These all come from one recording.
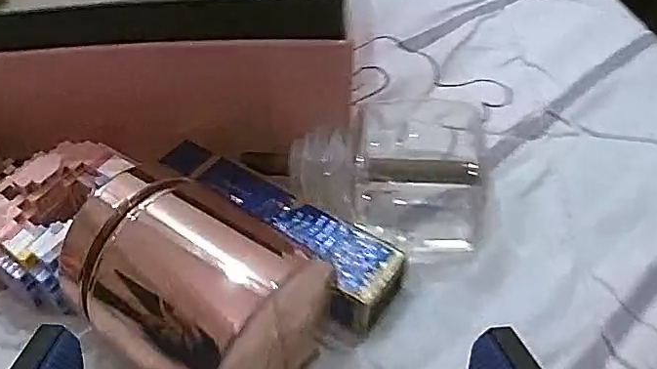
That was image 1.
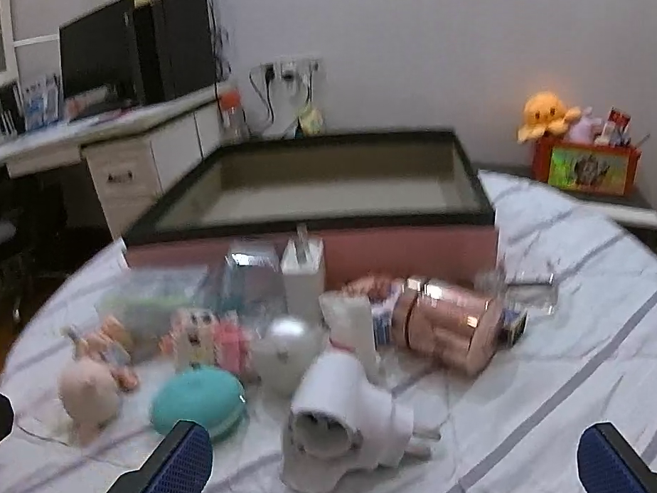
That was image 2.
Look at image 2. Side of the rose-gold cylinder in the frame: right.
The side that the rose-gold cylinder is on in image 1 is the left.
